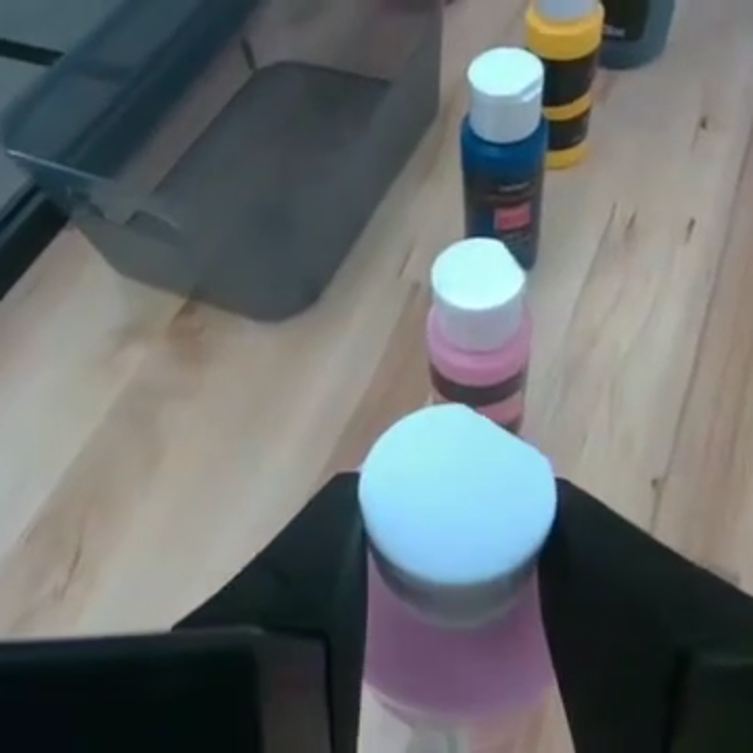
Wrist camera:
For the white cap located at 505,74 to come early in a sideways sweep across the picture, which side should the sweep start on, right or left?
right
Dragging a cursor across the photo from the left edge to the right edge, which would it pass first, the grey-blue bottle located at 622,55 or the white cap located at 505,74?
the white cap
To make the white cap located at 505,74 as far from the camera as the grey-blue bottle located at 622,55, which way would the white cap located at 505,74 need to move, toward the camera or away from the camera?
away from the camera
